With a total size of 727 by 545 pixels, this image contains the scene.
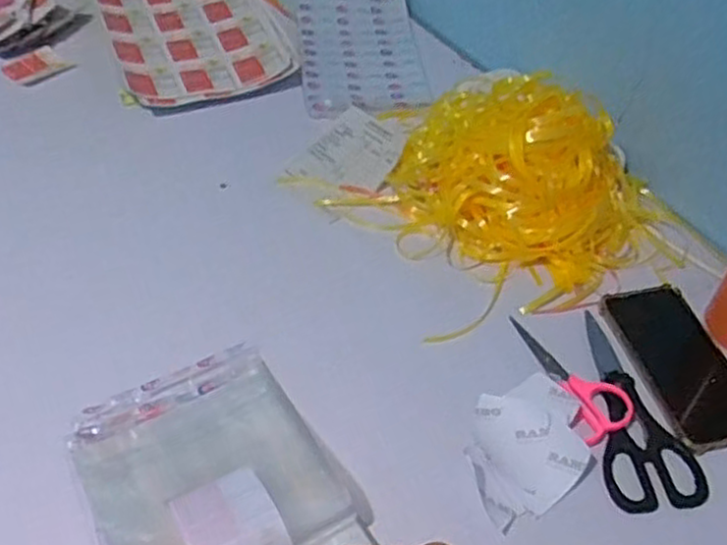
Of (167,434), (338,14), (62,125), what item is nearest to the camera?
(167,434)

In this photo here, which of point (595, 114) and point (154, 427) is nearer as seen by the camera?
point (154, 427)

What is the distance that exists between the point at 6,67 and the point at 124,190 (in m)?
0.283

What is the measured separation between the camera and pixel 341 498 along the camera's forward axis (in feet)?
1.688

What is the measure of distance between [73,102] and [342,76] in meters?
0.327

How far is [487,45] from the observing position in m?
0.976

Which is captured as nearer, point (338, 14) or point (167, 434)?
point (167, 434)

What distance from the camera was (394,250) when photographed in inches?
28.41

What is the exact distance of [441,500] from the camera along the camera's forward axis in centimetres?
52.8

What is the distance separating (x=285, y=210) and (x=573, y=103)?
12.11 inches

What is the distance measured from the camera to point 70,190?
2.580ft

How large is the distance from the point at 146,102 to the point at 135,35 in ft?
0.452

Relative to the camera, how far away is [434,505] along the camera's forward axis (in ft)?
1.726

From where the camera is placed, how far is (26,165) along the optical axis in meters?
0.809

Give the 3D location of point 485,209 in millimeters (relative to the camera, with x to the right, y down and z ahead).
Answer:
(121, -61, 717)

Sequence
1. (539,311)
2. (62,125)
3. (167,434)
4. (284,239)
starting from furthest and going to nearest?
(62,125)
(284,239)
(539,311)
(167,434)

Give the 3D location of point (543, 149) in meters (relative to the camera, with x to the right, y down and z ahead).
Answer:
(0.175, -0.118, 0.705)

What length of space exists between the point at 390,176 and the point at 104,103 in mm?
371

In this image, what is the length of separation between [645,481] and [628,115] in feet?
1.473

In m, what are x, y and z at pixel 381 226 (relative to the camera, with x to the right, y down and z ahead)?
(0.019, -0.047, 0.753)

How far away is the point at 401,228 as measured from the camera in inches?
29.36

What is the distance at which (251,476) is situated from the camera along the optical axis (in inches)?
19.54
